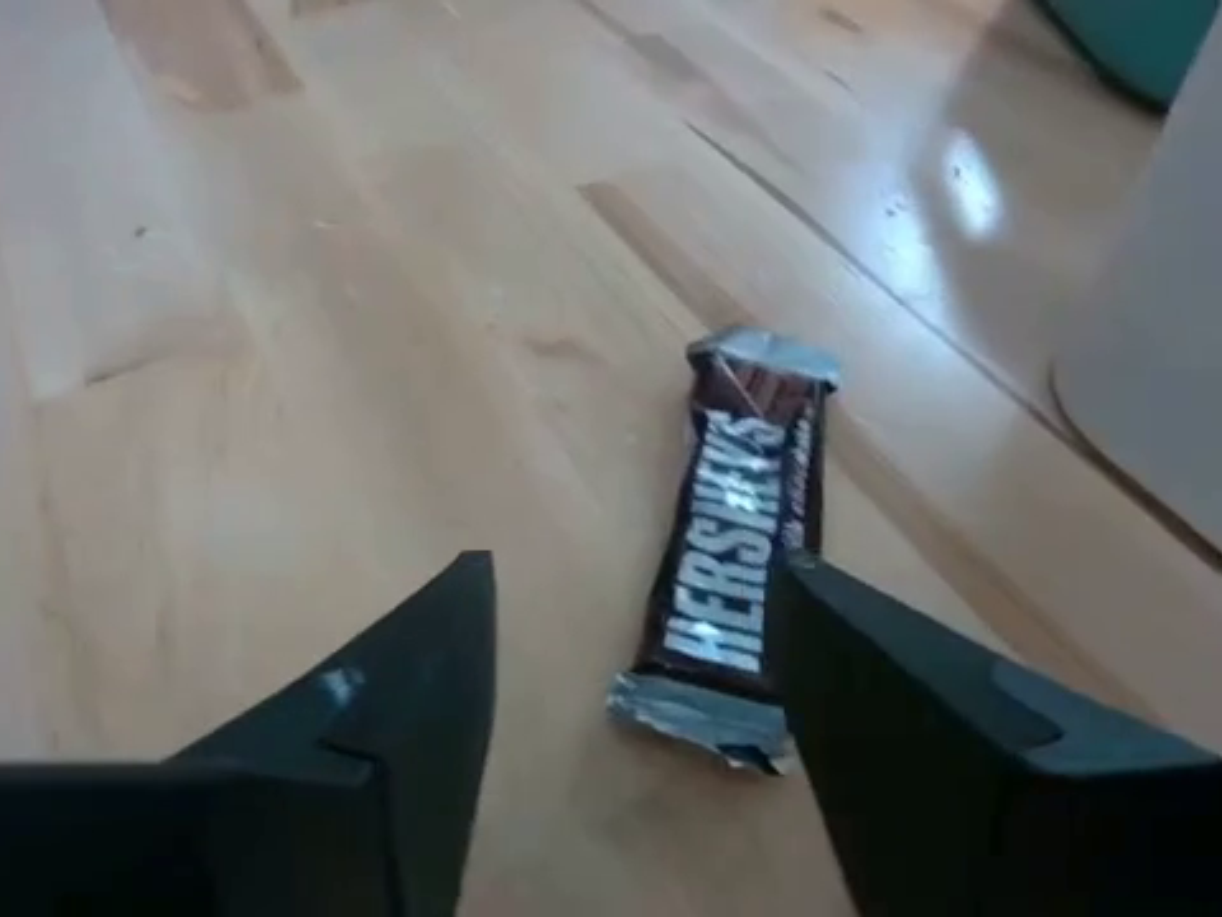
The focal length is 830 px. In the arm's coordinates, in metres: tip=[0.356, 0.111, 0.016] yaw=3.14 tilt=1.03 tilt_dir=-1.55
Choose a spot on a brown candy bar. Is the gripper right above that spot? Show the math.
Brown candy bar: pixel (731, 556)
Where the gripper would land: (648, 651)
Error right in the image ~ 0.014 m
Error up in the image ~ 0.016 m
Image right, in the arm's axes = (cos(yaw), sin(yaw)) = (cos(3.14), sin(3.14)) = (-1.000, 0.002)
Image up, in the arm's axes = (-sin(yaw), cos(yaw)) = (-0.002, -1.000)
Move = error right * image right + error up * image up = 0.014 * (-1.000, 0.002) + 0.016 * (-0.002, -1.000) = (-0.014, -0.016) m
New position = tip + move = (0.356, 0.111) + (-0.014, -0.016) = (0.342, 0.095) m
Length of the move = sqrt((-0.014)**2 + (-0.016)**2) = 0.021 m
Lined up (within 0.02 m)? 0.021 >= 0.02, so no
